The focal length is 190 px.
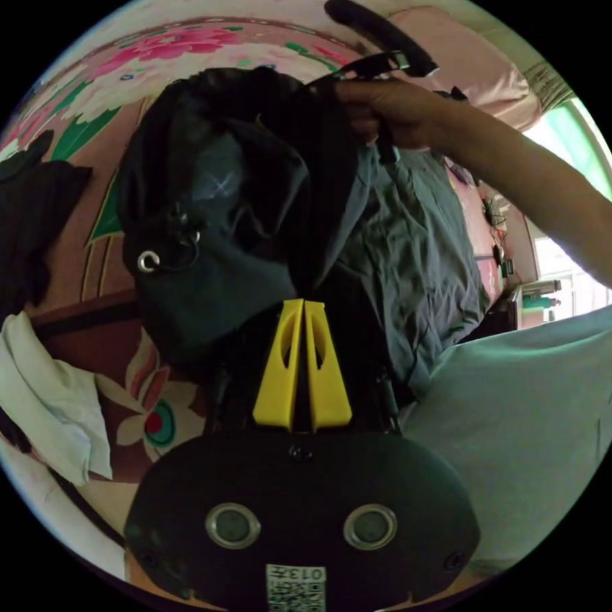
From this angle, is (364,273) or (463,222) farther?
(463,222)

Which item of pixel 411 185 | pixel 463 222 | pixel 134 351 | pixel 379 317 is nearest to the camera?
pixel 134 351

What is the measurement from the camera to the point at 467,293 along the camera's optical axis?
1.398 ft

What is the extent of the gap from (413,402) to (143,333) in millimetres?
324

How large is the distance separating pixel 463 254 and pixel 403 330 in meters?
0.42

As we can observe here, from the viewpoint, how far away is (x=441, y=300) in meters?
0.35

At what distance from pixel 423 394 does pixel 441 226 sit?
0.38 meters

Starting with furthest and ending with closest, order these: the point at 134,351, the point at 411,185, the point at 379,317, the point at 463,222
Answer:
the point at 463,222
the point at 411,185
the point at 379,317
the point at 134,351

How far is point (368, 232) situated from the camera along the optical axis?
0.23 metres

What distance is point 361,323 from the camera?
0.696 feet

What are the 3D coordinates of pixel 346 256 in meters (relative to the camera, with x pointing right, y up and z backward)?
(0.047, 0.057, -0.213)

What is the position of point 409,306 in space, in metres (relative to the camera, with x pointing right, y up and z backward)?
(0.143, 0.000, -0.245)

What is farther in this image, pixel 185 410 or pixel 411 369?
pixel 411 369

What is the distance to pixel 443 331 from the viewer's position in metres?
0.37

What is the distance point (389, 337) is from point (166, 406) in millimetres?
259

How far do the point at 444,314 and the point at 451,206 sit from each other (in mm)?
337

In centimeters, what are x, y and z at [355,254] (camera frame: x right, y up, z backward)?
(5.8, 6.1, -21.7)

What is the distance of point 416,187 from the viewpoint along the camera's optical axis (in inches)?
12.97

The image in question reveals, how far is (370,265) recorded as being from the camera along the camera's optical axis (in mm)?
221

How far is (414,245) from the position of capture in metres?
0.27

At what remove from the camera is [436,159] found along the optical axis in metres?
0.45

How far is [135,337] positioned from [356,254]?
0.26 m

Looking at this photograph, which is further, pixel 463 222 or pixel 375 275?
pixel 463 222
